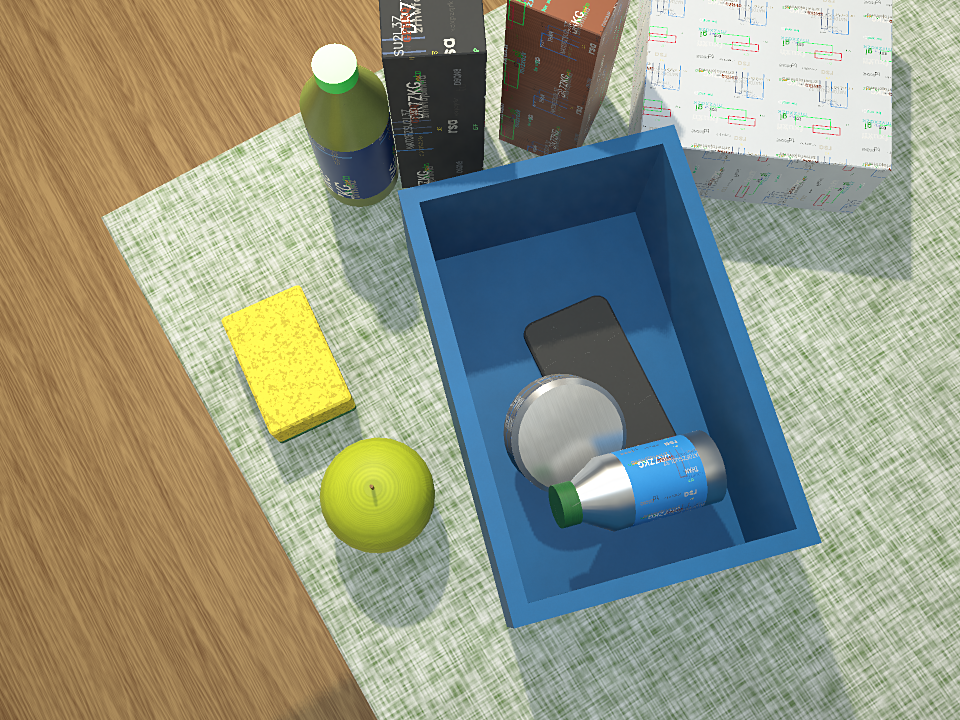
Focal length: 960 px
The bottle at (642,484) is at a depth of 25.2 inches.
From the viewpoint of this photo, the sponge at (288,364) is 28.0 inches away.
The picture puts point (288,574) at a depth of 55.8 inches.
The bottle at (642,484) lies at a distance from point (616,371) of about 4.9 inches.
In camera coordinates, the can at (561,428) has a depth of 26.7 inches.
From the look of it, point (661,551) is 28.1 inches from the camera.
